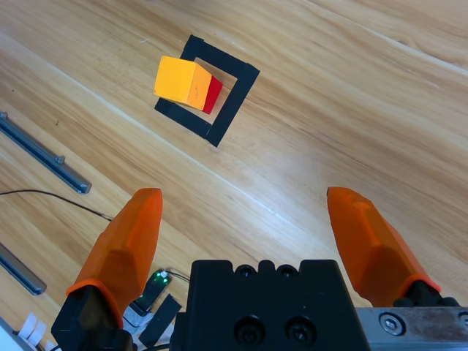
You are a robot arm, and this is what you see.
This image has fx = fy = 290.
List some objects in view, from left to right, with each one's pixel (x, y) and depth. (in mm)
- metal rail: [11, 263], 452 mm
- metal rail: [55, 164], 409 mm
- black electronic device: [159, 279], 372 mm
- orange block: [187, 82], 269 mm
- red block: [216, 86], 325 mm
- black tape square: [246, 74], 334 mm

